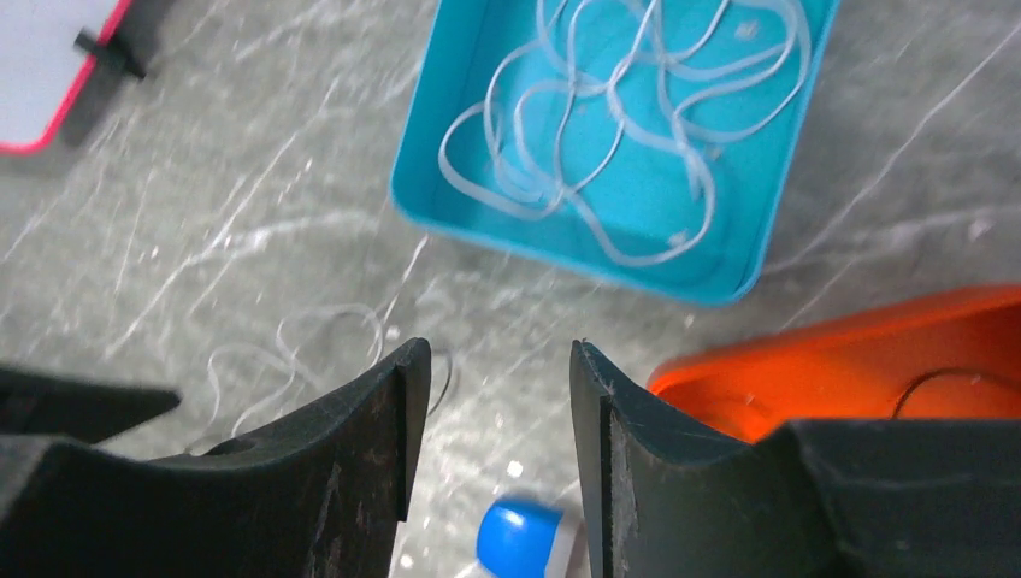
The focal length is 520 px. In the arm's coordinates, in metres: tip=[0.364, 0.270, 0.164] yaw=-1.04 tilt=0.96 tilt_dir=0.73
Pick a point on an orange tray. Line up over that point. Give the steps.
Orange tray: at (916, 358)
Going straight down, the gripper lands at: (584, 335)
Error right in the image ≈ 0.163 m
Error up in the image ≈ -0.010 m
Image right, in the arm's axes = (cos(yaw), sin(yaw)) = (cos(-1.04), sin(-1.04)) = (0.506, -0.862)
Image up, in the arm's axes = (-sin(yaw), cos(yaw)) = (0.862, 0.506)
Move = error right × image right + error up × image up = 0.163 × (0.506, -0.862) + (-0.010) × (0.862, 0.506) = (0.074, -0.146) m
Target = tip + move = (0.364, 0.270) + (0.074, -0.146) = (0.438, 0.124) m
Length of the move = √(0.074² + (-0.146)²) = 0.164 m
Lined up before the move (within 0.02 m)? 0.164 ≥ 0.02, so no
